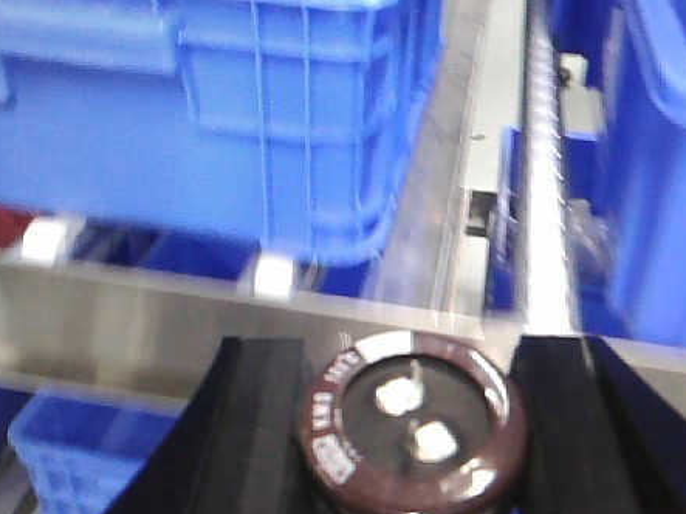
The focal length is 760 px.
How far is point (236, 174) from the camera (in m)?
0.44
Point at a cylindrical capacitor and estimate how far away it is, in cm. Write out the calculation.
Pixel: (412, 423)
Endpoints: (305, 456), (524, 456)
Size in the image = 524 - 305 = 219 px
Real size ≈ 2.5 cm
Distance from the camera = focal length × real size / size in the image = 760 × 2.5 / 219 = 8.7 cm
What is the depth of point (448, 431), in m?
0.09
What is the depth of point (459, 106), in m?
0.63
